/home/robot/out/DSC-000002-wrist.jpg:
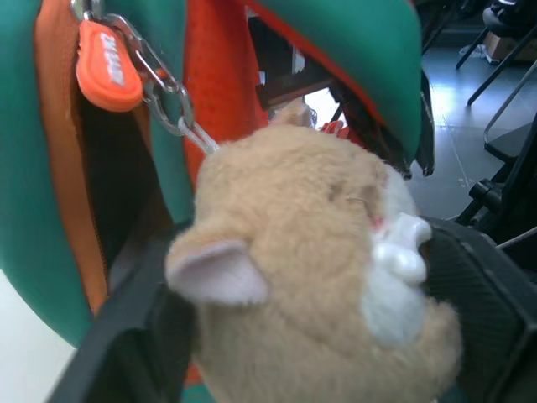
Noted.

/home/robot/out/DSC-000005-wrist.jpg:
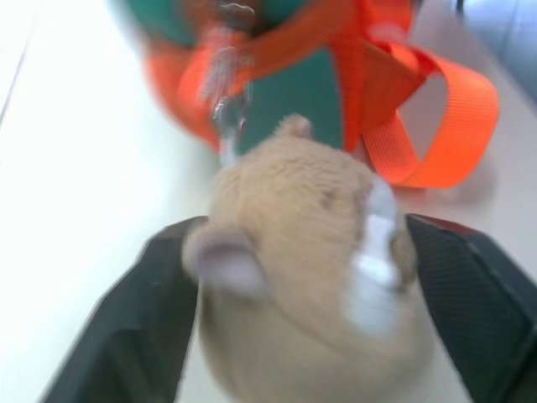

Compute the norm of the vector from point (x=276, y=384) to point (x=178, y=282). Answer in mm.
30
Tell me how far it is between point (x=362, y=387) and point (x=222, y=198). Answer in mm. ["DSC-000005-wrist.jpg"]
51
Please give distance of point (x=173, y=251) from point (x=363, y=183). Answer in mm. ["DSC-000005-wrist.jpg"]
47
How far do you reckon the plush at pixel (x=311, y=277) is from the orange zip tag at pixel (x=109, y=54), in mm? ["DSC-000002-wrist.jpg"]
71
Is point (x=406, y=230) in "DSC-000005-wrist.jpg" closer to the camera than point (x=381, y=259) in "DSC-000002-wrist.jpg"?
no
